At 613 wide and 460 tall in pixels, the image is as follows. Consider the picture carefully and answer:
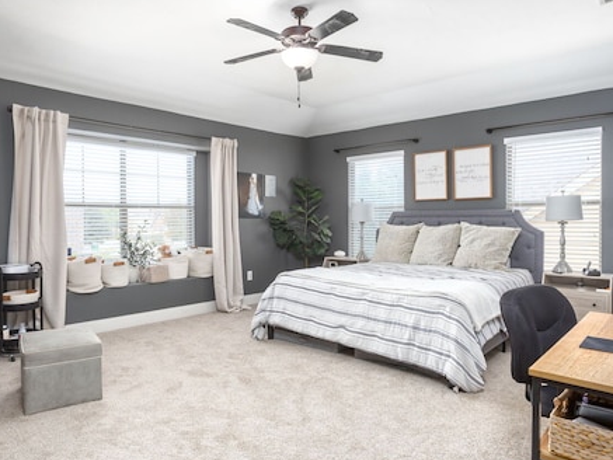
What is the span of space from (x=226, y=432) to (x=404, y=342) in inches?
56.2

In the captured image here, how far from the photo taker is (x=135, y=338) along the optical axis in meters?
4.37

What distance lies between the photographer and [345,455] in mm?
2211

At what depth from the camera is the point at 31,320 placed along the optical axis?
4.07m

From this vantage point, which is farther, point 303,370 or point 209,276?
point 209,276

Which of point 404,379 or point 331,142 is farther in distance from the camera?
point 331,142

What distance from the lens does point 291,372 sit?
11.1 feet

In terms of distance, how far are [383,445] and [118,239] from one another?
3.78 m

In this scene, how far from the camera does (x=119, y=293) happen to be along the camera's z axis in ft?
15.7

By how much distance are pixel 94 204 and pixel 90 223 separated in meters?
0.21

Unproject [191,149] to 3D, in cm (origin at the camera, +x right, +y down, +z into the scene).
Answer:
(-143, -100, 555)

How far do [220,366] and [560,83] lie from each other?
420 cm

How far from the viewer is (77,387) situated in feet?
9.20

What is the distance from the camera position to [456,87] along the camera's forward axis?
4941mm

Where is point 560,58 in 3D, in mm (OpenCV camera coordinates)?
(2376, -1606, 4157)

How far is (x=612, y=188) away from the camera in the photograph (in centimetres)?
430

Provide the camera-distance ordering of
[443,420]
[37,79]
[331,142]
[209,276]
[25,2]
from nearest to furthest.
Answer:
[443,420] < [25,2] < [37,79] < [209,276] < [331,142]

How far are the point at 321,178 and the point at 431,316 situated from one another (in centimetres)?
389

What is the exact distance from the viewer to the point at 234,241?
18.8ft

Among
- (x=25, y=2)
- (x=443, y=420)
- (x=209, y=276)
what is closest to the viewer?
(x=443, y=420)

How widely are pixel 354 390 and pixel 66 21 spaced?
136 inches

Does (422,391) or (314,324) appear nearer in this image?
(422,391)

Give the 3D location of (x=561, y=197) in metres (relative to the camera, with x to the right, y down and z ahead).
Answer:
(2.39, -0.31, 4.17)
